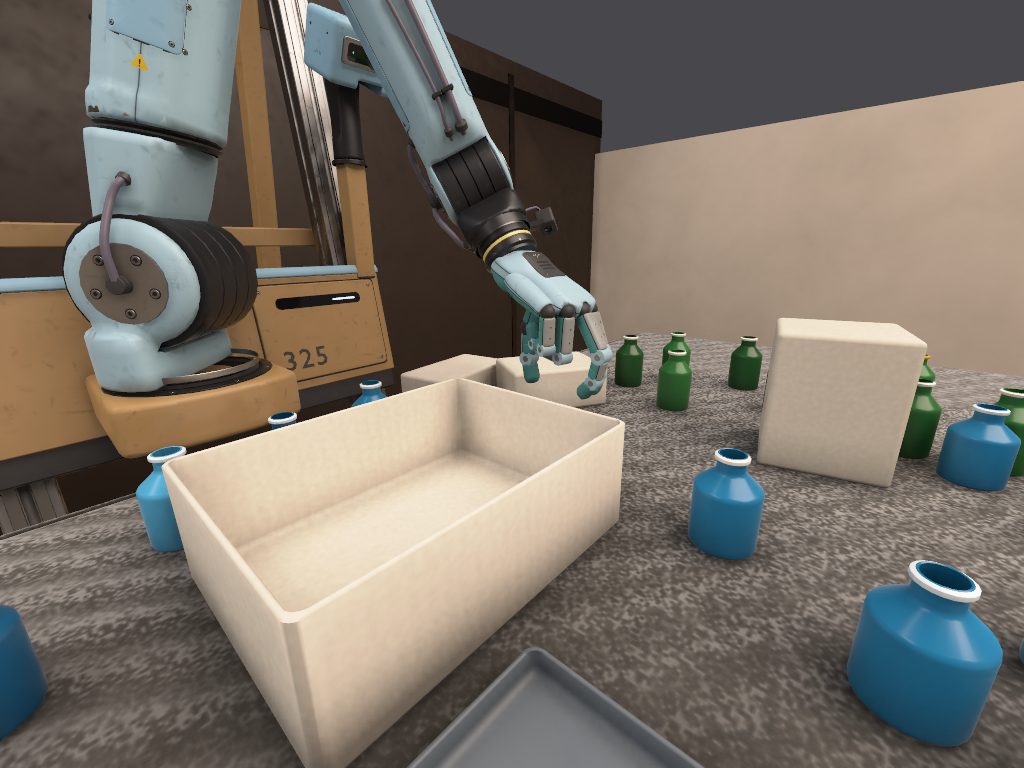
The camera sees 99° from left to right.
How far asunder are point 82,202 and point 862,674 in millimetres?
1400

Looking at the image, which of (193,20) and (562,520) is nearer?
(562,520)

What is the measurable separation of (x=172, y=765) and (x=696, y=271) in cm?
224.6

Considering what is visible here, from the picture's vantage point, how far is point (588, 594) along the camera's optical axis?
292 mm

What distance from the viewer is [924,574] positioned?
21.0cm

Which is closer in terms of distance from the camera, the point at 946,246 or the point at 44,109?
the point at 44,109

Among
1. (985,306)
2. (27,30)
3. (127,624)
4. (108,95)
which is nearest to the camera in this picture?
(127,624)

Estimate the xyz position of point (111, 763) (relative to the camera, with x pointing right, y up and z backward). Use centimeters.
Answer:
(-18.1, -17.2, -19.9)

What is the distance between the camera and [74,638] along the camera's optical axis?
0.265 m

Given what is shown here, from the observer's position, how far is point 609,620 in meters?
0.272

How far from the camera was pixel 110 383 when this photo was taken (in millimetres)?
401

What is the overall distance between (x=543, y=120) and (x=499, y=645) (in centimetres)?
213.7

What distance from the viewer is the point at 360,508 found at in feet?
1.262

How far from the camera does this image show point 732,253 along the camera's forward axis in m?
1.953

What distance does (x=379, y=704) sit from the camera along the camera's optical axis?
202 millimetres

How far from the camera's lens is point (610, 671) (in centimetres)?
23.9

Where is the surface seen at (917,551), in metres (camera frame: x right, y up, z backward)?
(0.302, -0.125, -0.328)

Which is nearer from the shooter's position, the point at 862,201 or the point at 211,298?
the point at 211,298

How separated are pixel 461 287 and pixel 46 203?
114.2 cm

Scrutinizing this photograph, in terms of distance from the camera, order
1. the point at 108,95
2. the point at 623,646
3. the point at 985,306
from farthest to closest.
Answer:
the point at 985,306 > the point at 108,95 > the point at 623,646

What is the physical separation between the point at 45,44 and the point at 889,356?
1.466 metres

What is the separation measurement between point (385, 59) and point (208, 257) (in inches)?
9.78

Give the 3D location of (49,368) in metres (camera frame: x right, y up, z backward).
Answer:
(-0.474, 0.016, -0.451)
